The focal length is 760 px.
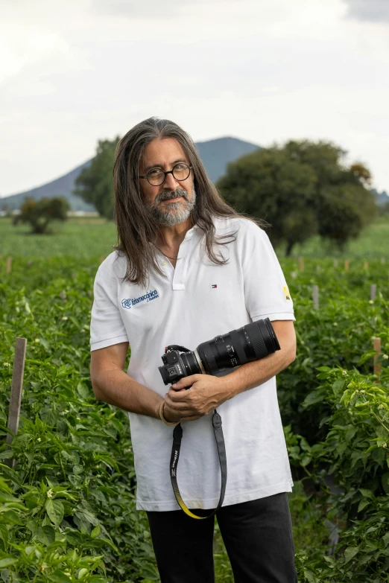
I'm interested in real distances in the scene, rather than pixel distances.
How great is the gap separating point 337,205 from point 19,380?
42505 mm

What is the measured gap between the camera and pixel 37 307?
22.1ft

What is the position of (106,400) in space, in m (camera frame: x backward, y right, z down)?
(-2.87, -0.33, 0.41)

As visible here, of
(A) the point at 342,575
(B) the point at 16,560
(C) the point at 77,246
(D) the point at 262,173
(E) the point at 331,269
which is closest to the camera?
(B) the point at 16,560

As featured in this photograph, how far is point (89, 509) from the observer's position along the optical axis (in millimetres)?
3227

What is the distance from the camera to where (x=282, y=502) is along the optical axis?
271 cm

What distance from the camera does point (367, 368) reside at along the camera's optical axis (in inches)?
208

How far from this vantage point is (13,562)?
6.28 ft

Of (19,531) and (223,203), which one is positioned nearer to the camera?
(19,531)

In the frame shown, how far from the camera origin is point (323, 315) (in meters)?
6.38

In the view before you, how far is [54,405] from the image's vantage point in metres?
3.27

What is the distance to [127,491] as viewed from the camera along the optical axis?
4766 mm

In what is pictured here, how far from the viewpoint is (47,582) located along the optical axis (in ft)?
6.57

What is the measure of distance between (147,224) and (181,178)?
0.22 meters

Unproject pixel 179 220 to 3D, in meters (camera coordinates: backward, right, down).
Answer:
(-2.85, -0.05, -0.26)

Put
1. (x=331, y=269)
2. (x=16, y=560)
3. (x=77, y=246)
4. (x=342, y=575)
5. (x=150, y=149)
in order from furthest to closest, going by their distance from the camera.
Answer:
(x=77, y=246) → (x=331, y=269) → (x=342, y=575) → (x=150, y=149) → (x=16, y=560)

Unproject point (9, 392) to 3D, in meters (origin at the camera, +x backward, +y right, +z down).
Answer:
(-3.45, -0.84, 0.46)

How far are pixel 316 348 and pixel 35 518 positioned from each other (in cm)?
403

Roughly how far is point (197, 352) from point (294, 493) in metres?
2.90

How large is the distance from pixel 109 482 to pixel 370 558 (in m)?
1.39

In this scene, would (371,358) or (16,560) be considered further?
(371,358)

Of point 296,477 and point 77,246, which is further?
point 77,246

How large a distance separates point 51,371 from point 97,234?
239 feet
